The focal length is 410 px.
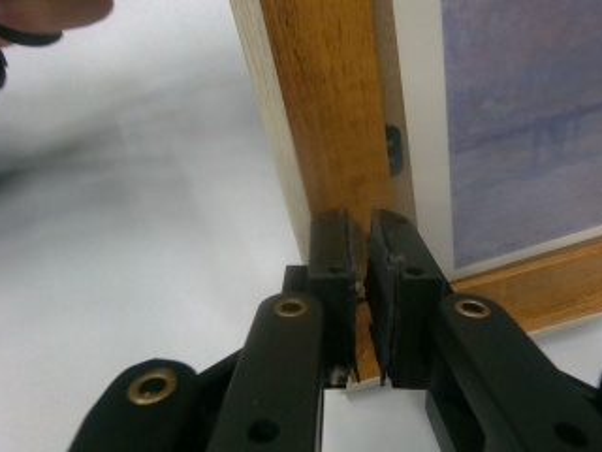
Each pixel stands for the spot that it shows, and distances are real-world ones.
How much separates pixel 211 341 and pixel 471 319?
0.119 m

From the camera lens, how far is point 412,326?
0.078 m

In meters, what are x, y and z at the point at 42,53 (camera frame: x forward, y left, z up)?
(0.310, 0.192, 0.128)

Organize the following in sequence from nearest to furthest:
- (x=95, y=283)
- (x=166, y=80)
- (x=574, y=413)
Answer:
(x=574, y=413), (x=95, y=283), (x=166, y=80)

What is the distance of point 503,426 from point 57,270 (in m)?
0.200

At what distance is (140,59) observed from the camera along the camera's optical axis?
0.288 meters

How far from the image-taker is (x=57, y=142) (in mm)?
248

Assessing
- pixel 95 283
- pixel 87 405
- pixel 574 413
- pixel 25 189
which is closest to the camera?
pixel 574 413

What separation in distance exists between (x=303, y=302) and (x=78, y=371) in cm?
13.5

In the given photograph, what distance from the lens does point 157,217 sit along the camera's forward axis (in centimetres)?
20.4

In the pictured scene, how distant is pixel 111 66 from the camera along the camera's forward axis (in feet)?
0.941

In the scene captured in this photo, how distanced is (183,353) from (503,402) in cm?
13.5

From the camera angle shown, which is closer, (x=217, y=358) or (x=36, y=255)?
(x=217, y=358)

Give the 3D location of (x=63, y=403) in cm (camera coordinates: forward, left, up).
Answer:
(15.8, 9.0, -6.7)

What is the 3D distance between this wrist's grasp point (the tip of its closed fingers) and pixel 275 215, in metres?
0.087

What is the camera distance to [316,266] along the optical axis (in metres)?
0.080

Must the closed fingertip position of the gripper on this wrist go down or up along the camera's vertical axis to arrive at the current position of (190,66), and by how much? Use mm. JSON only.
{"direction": "up", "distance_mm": 113}

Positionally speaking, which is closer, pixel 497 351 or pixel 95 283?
pixel 497 351

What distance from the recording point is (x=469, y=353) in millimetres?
60

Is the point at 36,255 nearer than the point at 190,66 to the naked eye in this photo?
Yes

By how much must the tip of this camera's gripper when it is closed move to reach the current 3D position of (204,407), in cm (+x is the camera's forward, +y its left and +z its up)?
(-5.3, 2.7, -2.0)

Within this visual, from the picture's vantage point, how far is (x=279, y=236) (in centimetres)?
18.8

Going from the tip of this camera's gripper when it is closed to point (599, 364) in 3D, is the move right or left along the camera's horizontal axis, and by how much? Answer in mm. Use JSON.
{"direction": "right", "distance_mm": 92}

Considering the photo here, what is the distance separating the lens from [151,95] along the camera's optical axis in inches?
10.33

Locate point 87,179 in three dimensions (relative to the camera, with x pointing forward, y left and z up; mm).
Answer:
(226, 116, 25)

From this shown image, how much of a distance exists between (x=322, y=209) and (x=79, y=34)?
1.026 feet

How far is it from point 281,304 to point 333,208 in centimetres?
3.7
